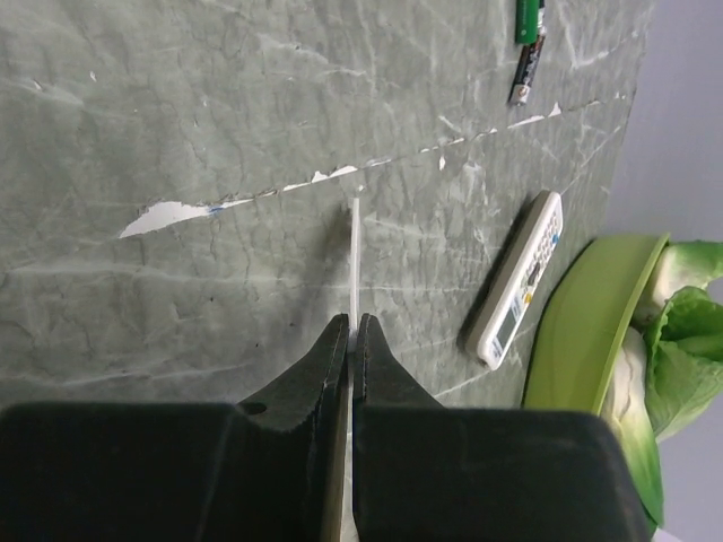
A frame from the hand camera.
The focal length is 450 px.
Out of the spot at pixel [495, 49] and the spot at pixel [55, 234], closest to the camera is the spot at pixel [55, 234].
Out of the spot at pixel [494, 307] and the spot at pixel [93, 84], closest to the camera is the spot at pixel [93, 84].
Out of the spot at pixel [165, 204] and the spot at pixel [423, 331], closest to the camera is the spot at pixel [165, 204].
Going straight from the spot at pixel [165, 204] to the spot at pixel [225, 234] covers 20 millimeters.
